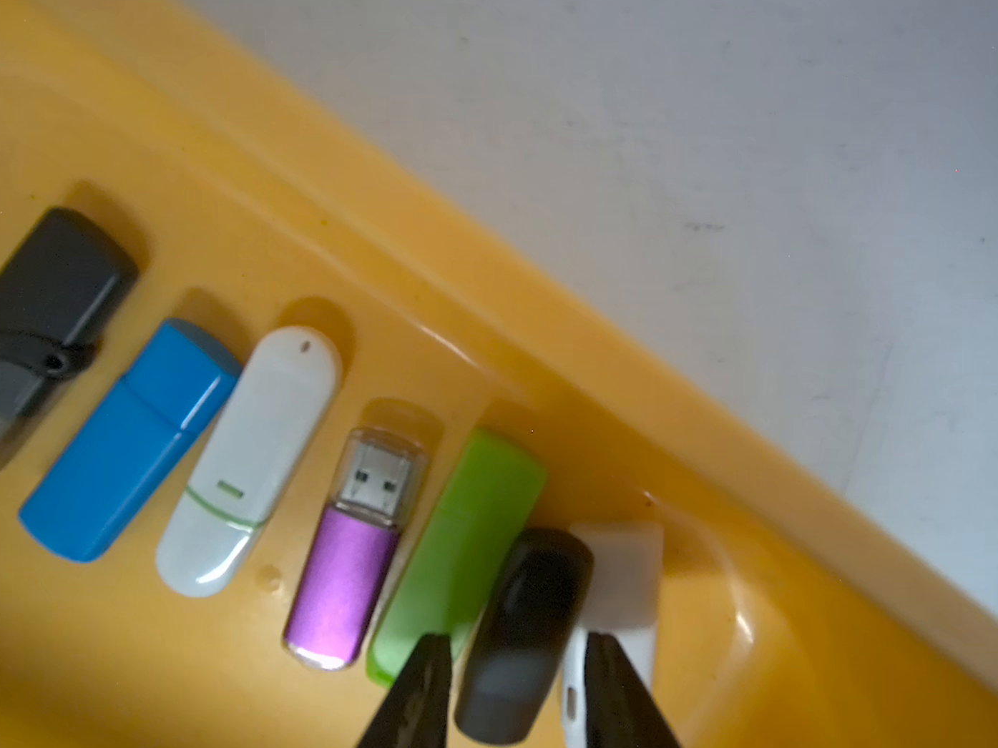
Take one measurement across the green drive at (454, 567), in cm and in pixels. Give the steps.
True span ~ 1.8 cm
Edges: (415, 547), (491, 586)
Span in pixels = sqrt((491 - 415)**2 + (586 - 547)**2) = 85 px
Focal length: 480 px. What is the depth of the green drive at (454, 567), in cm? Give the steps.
Depth = focal length * true span / span in pixels = 480 * 1.8 / 85 = 10.2 cm
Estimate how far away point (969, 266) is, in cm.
10.4
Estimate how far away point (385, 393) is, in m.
0.105
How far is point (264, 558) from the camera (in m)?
0.112
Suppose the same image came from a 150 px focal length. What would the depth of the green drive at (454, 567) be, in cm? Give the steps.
Depth = focal length * true span / span in pixels = 150 * 1.8 / 85 = 3.2 cm
